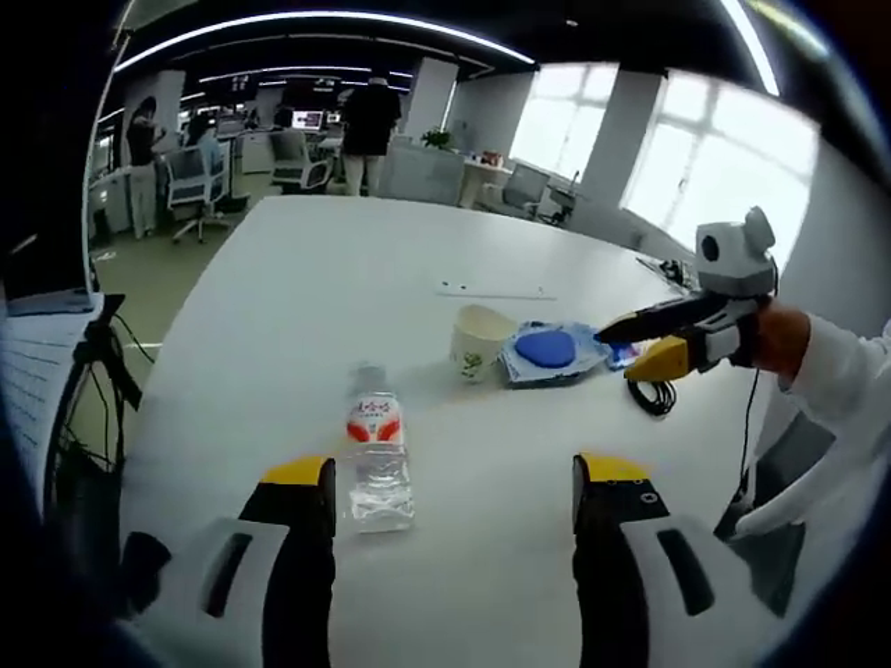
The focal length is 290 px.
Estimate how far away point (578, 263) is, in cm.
89.2
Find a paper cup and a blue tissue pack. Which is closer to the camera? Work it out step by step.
Paper cup: at (483, 340), depth: about 31.6 cm
Blue tissue pack: at (549, 354), depth: about 43.1 cm
Comparison: 31.6 < 43.1
Closer: paper cup
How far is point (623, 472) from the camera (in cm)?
8.3
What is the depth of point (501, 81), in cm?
388.7
